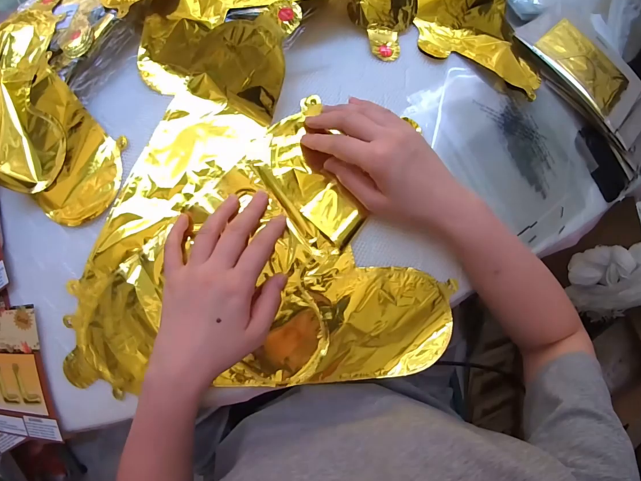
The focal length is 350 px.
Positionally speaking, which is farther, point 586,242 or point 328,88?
point 586,242

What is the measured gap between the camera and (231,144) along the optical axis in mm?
333

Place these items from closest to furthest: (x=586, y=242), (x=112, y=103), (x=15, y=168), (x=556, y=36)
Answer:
1. (x=15, y=168)
2. (x=112, y=103)
3. (x=556, y=36)
4. (x=586, y=242)

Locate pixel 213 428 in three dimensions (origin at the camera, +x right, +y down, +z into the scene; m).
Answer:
(-0.148, 0.270, 0.438)

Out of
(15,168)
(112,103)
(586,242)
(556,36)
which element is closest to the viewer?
(15,168)

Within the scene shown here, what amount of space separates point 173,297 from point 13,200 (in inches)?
10.23

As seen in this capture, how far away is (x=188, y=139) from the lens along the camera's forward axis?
0.329m

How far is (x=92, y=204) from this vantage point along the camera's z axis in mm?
310

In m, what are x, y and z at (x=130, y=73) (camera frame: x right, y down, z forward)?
(-0.213, -0.191, 0.326)

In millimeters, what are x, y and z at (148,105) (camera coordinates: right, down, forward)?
(-185, -147, 331)

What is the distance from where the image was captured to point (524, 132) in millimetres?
372

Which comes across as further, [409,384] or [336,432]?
[409,384]

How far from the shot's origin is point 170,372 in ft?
0.806

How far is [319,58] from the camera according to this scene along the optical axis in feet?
1.182

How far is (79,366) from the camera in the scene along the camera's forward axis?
0.291 meters

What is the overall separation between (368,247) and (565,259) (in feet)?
1.814

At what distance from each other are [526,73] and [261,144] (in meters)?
0.359

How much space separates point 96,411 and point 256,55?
40.5 centimetres

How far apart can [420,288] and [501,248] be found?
9.0cm

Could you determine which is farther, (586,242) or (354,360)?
(586,242)

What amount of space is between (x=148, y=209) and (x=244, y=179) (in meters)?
0.101

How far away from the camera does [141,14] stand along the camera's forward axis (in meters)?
0.311

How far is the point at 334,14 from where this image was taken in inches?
14.47
